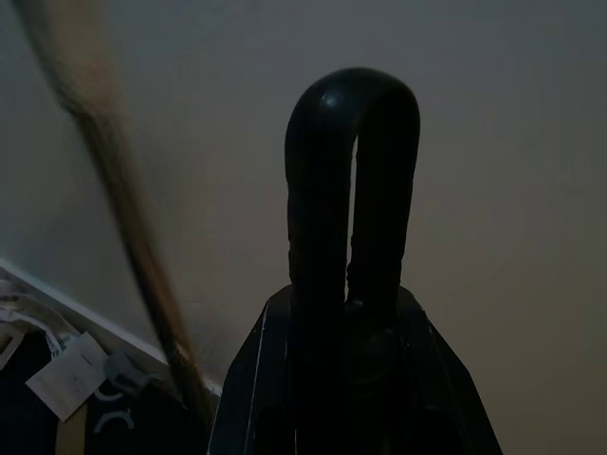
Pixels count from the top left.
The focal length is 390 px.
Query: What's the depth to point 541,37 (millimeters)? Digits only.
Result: 250
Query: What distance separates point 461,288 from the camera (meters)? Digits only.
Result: 0.351
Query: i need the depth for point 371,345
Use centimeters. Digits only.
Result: 7.1
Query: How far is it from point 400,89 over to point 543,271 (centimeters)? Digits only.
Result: 32.0
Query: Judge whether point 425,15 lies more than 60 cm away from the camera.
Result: Nope
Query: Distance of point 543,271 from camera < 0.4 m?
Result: Yep
